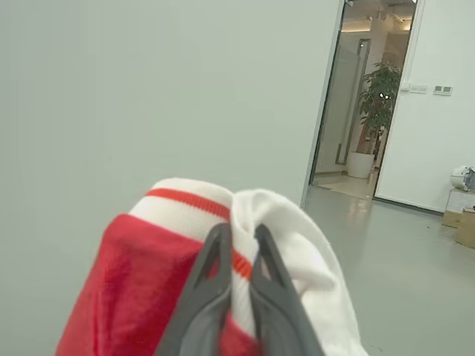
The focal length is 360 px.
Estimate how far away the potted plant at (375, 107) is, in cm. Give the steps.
True span ≈ 134.2 cm
Endpoints: (361, 177), (385, 64)
Span in pixels = √((385 - 361)² + (177 - 64)²) = 116 px
Distance = focal length · true span / span in pixels = 360 · 134.2 / 116 = 416.5 cm
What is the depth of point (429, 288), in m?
1.949
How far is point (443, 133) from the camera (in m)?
3.437
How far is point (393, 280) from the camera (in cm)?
201.0
